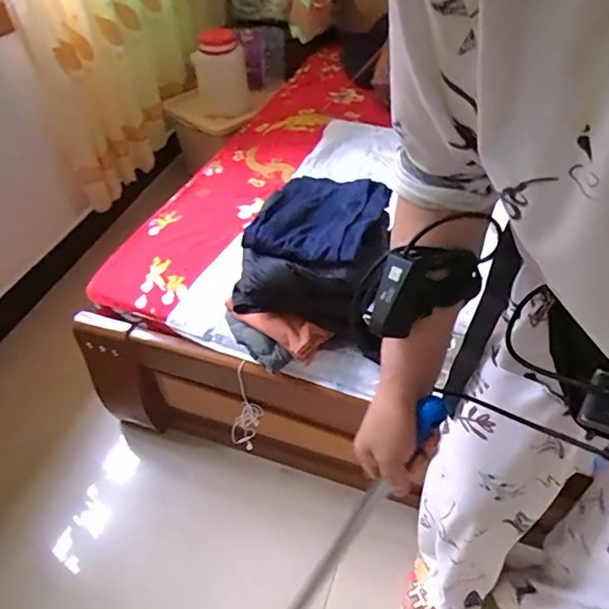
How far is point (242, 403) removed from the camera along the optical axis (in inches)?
42.69

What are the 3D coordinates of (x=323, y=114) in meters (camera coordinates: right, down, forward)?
(0.070, -0.712, 1.768)

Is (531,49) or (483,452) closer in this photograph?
(531,49)

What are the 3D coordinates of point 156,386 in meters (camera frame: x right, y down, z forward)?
(-0.373, 0.206, 1.191)

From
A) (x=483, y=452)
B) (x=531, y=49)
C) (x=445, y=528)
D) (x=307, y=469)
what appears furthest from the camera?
(x=307, y=469)

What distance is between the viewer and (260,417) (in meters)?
1.106

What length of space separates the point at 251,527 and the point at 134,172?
1450 millimetres

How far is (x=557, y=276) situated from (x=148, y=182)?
2051 mm

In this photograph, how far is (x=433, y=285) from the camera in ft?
1.369

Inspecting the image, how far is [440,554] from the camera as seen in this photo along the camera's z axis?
811 millimetres

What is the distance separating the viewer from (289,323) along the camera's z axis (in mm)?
919

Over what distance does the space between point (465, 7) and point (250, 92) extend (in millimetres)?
2012

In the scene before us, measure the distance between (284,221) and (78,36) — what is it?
987 millimetres

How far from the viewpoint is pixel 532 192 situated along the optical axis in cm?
26.6

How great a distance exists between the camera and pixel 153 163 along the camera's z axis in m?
2.088

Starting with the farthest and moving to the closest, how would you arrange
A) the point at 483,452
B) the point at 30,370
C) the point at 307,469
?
the point at 30,370, the point at 307,469, the point at 483,452

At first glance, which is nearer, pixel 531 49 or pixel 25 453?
pixel 531 49

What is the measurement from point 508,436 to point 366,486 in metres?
0.606

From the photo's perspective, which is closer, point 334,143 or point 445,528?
point 445,528

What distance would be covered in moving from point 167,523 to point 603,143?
1.260 metres

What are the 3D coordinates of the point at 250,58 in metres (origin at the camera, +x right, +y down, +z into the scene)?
(-0.228, -1.050, 2.017)

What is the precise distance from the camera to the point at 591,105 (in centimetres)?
21.4

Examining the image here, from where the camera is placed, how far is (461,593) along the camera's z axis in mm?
951
